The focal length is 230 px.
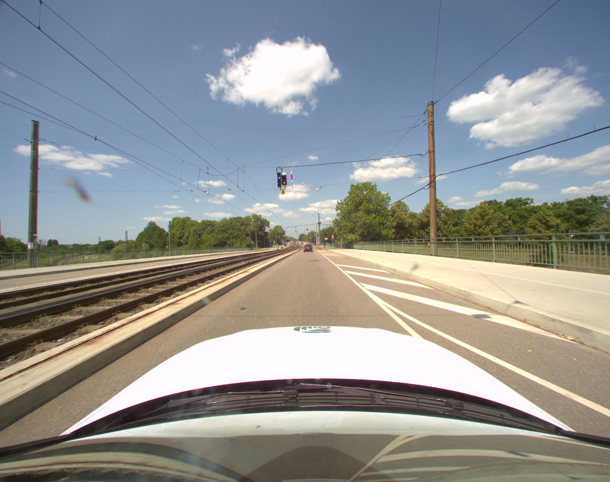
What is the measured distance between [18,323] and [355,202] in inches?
1819

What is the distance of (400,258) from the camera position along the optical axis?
1496 cm

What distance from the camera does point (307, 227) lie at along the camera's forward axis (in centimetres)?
6595

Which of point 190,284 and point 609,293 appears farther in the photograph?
point 190,284

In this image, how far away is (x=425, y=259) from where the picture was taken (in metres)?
13.4

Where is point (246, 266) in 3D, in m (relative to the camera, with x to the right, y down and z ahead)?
(-3.79, 1.62, 13.77)

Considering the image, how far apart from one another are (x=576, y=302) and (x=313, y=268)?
9917 mm

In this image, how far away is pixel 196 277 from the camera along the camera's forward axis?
9880 millimetres

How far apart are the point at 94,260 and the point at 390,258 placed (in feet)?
90.4

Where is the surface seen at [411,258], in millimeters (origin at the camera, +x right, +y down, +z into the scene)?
(6708, 1191, 15018)

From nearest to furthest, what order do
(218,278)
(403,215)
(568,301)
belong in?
(568,301) → (218,278) → (403,215)

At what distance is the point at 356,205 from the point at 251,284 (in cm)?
4721

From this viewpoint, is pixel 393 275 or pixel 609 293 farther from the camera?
pixel 393 275

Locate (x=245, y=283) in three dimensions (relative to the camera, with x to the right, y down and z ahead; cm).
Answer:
(-241, 163, 867)

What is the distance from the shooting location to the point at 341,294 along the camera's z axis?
659 cm

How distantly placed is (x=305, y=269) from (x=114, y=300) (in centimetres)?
846

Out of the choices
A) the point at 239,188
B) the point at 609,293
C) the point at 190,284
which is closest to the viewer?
the point at 609,293

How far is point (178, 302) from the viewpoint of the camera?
5.10m

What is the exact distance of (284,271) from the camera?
1207 cm

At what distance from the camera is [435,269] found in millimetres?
9505

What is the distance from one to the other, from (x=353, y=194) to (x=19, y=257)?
45.2 metres

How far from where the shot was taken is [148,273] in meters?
11.9

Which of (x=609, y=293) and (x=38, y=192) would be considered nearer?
(x=609, y=293)
